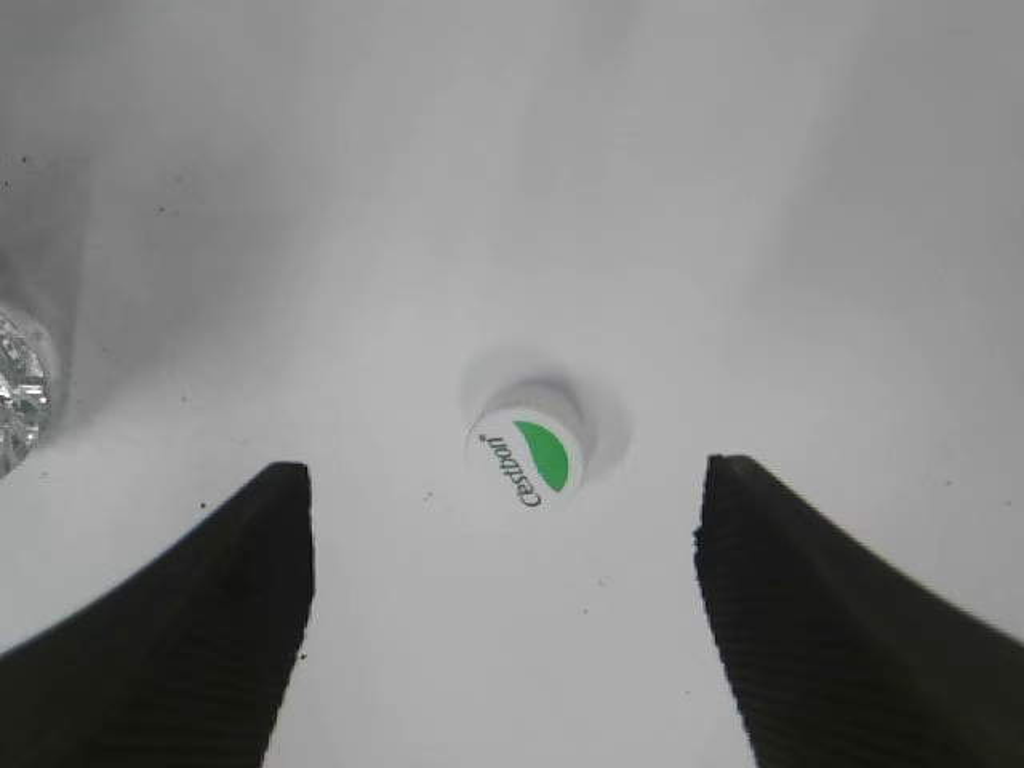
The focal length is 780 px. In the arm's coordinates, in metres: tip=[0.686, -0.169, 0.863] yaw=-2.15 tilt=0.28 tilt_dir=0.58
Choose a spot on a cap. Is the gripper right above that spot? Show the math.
Cap: pixel (527, 453)
Where the gripper would land: (585, 352)
Offset right in the picture ≈ -0.014 m
Offset up in the picture ≈ -0.030 m
Picture right, in the arm's axes = (cos(yaw), sin(yaw)) = (cos(-2.15), sin(-2.15)) = (-0.547, -0.837)
Picture up, in the arm's axes = (-sin(yaw), cos(yaw)) = (0.837, -0.547)
Move = offset right × picture right + offset up × picture up = -0.014 × (-0.547, -0.837) + (-0.030) × (0.837, -0.547) = (-0.017, 0.028) m
Target = tip + move = (0.686, -0.169) + (-0.017, 0.028) = (0.669, -0.141) m
Distance to move = √((-0.017)² + 0.028²) = 0.033 m
Lined up (within 0.02 m)? 0.033 ≥ 0.02, so no
